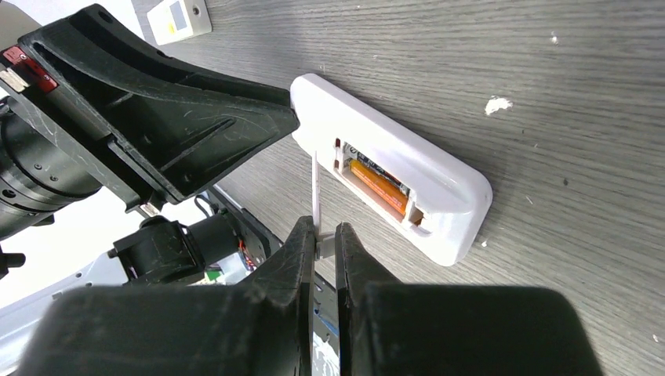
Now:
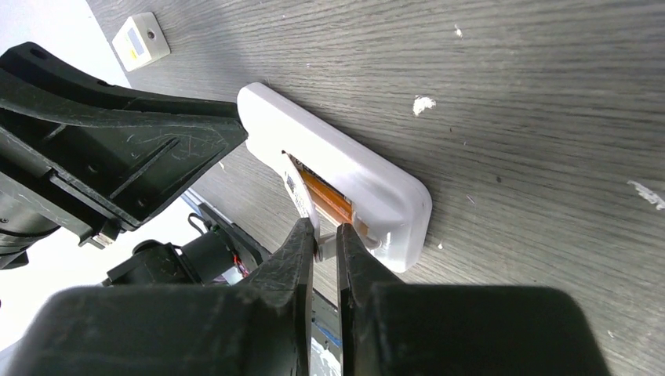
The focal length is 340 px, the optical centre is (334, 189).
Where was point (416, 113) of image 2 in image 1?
[488, 113]
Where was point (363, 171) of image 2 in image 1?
[424, 163]
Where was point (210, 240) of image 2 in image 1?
[217, 222]
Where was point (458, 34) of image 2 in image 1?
[553, 41]
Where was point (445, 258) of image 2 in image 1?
[486, 256]
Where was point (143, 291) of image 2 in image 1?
on the gripper
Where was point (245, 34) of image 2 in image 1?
[308, 20]
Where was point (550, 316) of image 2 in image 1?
on the gripper
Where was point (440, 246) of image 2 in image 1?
[484, 244]
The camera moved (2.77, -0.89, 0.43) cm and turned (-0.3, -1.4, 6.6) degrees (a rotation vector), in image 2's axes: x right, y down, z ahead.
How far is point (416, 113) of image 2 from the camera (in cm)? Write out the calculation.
In image 1: (488, 113)
Lens distortion: small
With the camera's turn undone = (488, 113) rotated by (0.3, 1.4, -6.6) degrees = (488, 92)
Shift in x = 488 − 416 = 72 px
Pixels from centre = 488 − 334 = 154 px
Depth = (focal length × move right − pixels from centre × move ahead) / shift = (340 × 2.77 − 154 × 0.43) / 72 = (941.8 − 66.22) / 72 = 875.58 / 72 = 12.2 cm
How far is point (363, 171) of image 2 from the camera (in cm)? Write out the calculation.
In image 1: (424, 163)
Lens distortion: small
With the camera's turn undone = (424, 163) rotated by (0.3, 1.4, -6.6) degrees = (429, 150)
Shift in x = 429 − 363 = 66 px
Pixels from centre = 429 − 334 = 95 px
Depth = (focal length × move right − pixels from centre × move ahead) / shift = (340 × 2.77 − 95 × 0.43) / 66 = (941.8 − 40.85) / 66 = 900.95 / 66 = 13.7 cm
